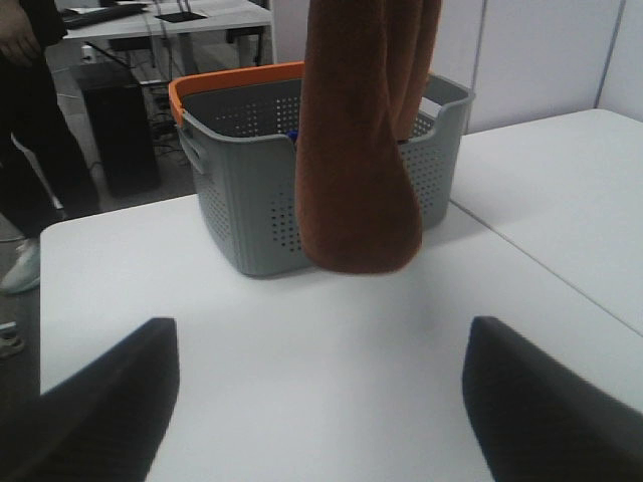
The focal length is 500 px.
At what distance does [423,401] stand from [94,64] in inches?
94.86

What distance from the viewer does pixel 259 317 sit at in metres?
0.555

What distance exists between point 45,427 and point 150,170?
8.076ft

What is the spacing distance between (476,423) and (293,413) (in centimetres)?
36.3

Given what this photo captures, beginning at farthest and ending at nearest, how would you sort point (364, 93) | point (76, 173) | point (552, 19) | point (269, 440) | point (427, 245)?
point (76, 173), point (552, 19), point (427, 245), point (269, 440), point (364, 93)

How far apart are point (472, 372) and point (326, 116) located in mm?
200

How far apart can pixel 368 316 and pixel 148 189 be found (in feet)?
6.771

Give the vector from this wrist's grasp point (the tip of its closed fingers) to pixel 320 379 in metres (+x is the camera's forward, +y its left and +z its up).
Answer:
(0.361, 0.001, -0.117)

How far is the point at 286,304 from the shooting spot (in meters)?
0.572

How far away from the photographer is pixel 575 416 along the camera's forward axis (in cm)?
7.7

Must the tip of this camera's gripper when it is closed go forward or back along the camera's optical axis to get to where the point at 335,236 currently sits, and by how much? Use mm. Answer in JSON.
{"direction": "forward", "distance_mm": 204}

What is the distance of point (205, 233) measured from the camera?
70.1 cm

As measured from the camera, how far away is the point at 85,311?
57.2cm

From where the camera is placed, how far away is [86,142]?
8.224 feet

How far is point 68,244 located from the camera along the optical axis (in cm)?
68.5

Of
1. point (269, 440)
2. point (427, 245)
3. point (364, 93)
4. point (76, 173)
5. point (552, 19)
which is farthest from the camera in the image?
point (76, 173)

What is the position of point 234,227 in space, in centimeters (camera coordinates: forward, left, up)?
(56.7, 9.8, -0.4)

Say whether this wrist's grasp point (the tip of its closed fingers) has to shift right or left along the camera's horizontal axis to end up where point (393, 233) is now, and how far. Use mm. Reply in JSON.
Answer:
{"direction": "right", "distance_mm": 46}

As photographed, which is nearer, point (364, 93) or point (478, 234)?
point (364, 93)

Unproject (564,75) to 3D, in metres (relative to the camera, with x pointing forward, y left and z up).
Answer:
(1.009, -0.482, 0.294)

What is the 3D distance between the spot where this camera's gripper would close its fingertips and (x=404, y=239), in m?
0.215

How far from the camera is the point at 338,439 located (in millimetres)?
428

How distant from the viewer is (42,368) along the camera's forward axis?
1.651ft

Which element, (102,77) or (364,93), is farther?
(102,77)

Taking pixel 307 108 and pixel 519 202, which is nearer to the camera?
pixel 307 108

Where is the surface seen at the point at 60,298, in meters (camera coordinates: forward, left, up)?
(0.591, 0.304, -0.087)
